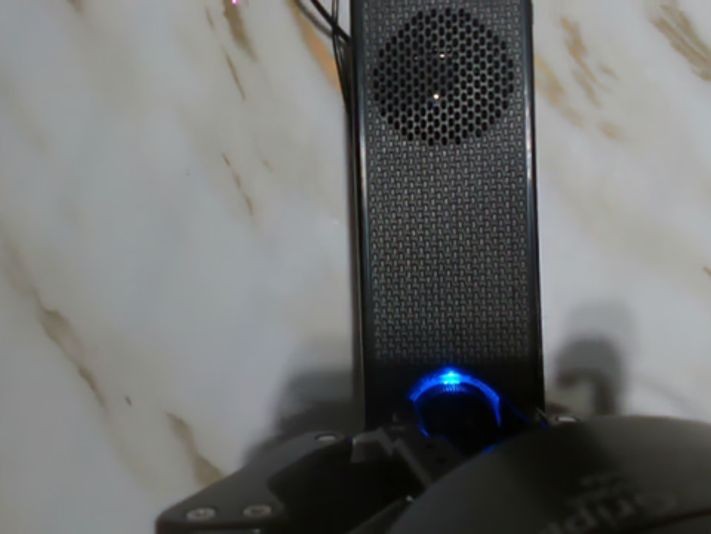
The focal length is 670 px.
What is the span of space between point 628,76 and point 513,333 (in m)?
0.127

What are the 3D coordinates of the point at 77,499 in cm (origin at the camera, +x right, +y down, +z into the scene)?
(-11.7, 9.8, 28.3)

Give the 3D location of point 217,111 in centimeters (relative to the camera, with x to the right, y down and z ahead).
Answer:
(-5.8, -6.5, 28.3)

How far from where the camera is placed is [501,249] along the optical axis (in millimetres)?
222

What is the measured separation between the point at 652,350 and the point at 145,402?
8.26 inches

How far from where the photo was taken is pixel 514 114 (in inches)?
8.74

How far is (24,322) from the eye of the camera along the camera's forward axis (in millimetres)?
285

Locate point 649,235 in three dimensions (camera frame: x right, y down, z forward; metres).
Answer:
(0.119, -0.013, 0.274)

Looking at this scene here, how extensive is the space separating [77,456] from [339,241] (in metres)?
0.143

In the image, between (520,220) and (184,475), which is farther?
(184,475)

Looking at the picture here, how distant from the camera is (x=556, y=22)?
0.277m

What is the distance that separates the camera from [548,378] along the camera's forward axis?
275 mm

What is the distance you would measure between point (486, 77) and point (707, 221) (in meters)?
0.119

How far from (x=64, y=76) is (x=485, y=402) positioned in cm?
21.9

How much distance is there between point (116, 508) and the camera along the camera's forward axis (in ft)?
0.924

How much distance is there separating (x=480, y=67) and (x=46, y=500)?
9.68 inches

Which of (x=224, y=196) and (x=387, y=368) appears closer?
(x=387, y=368)

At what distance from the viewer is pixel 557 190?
10.86 inches

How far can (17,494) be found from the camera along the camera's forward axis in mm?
284

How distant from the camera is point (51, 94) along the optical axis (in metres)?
0.286
